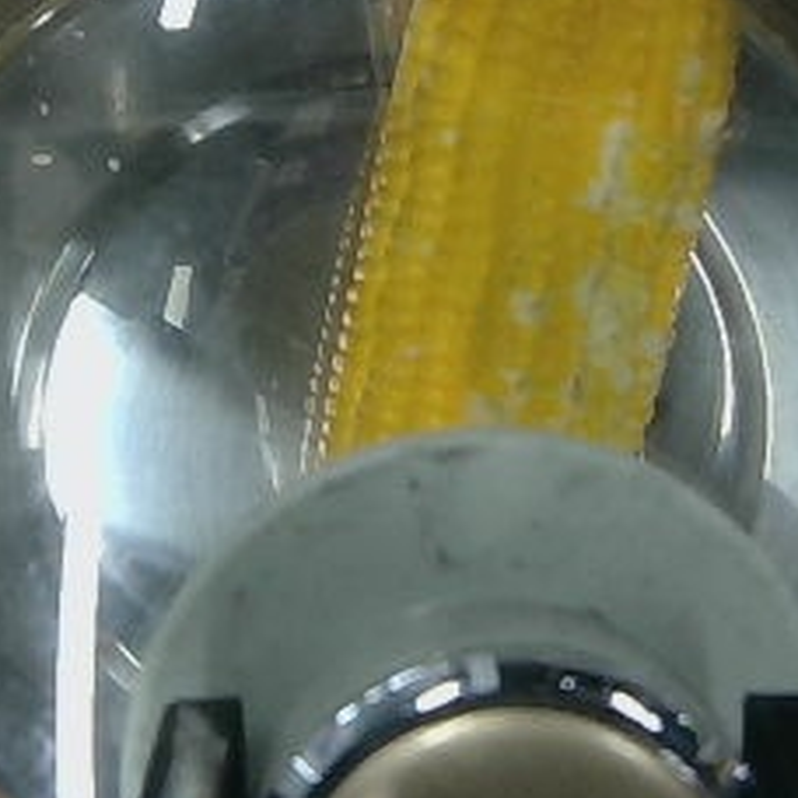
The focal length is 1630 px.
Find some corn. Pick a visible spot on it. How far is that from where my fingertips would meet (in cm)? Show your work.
Where the fingertips would meet: at (490, 785), depth ≈ 16.0 cm
Corn: at (540, 180), depth ≈ 23.2 cm
Ahead = object depth - fingertip depth = 23.2 - 16.0 = 7.2 cm
Right of the fingertips ≈ 1.2 cm
Down from the fingertips ≈ -6.0 cm
Distance = √(ahead² + right² + down²) = √(7.2² + 1.2² + (-6.0)²) = 9.4 cm
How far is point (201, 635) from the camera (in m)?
0.155
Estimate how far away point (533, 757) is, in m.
0.133
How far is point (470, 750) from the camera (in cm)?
13.3
